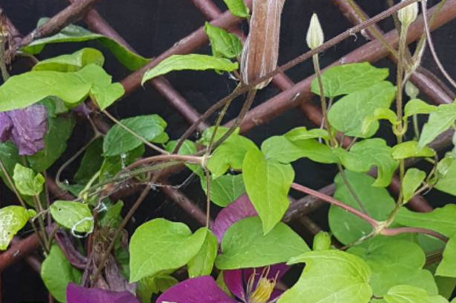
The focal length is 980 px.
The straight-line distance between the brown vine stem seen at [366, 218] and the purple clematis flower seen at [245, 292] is ten centimetres.
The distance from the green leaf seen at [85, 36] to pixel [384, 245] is twenty-five centimetres.
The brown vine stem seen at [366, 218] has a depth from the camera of sixty centimetres.
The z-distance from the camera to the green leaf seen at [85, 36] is sixty-eight centimetres.
